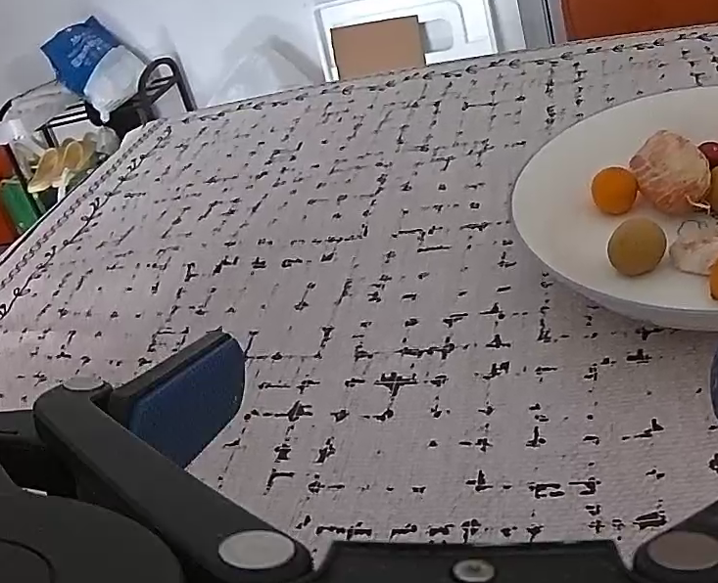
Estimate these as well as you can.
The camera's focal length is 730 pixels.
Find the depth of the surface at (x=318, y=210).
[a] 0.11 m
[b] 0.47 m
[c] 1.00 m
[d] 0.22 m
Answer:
[b] 0.47 m
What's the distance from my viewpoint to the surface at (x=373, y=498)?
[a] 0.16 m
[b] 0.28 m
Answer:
[b] 0.28 m
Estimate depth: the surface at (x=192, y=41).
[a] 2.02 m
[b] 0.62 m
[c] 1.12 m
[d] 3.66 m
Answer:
[a] 2.02 m
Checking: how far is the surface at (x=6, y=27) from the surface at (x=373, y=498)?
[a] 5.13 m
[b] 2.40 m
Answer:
[b] 2.40 m
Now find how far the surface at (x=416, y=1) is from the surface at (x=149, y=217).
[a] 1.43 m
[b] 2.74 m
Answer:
[a] 1.43 m
